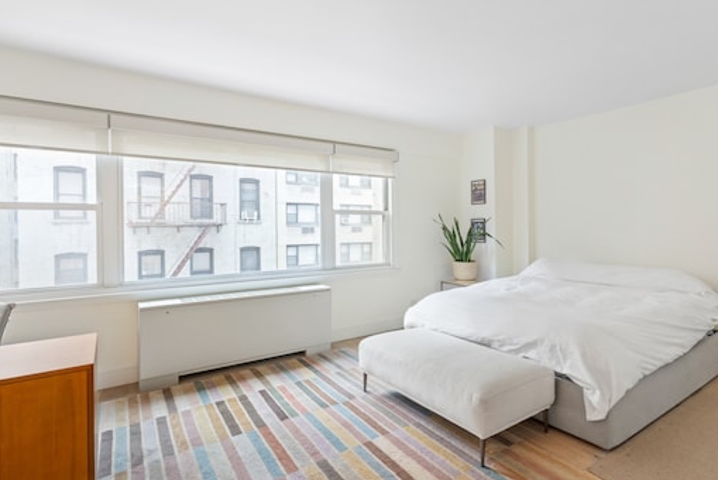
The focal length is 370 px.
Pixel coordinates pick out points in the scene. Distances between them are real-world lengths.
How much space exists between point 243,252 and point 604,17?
333 centimetres

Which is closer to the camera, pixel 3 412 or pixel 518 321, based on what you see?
pixel 3 412

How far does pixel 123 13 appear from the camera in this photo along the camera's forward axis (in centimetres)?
214

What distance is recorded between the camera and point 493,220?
14.8 ft

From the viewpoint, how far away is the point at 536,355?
2.22 m

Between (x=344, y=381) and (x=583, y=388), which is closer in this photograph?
(x=583, y=388)

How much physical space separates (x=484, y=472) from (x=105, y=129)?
3435 mm

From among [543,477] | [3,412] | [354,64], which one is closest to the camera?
[3,412]

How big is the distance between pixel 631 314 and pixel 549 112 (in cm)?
241

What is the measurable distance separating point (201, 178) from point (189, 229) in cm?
47

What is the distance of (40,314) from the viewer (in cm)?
274

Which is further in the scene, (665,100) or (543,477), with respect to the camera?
(665,100)

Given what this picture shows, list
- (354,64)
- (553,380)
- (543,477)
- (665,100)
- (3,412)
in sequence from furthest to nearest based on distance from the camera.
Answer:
(665,100) → (354,64) → (553,380) → (543,477) → (3,412)

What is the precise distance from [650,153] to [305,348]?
3911 millimetres

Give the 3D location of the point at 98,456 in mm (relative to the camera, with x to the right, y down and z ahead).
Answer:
(-1415, 1178, 2115)

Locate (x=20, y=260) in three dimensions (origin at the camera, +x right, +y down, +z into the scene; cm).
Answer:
(-241, 14, 276)

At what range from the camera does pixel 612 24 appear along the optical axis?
2.14 m

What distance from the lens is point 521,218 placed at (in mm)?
4585

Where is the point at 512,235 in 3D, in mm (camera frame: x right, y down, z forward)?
(2012, -69, 4684)

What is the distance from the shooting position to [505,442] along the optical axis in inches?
83.0

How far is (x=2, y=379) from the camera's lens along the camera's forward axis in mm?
1451

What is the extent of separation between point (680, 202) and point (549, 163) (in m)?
1.39

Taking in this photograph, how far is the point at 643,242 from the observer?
358cm
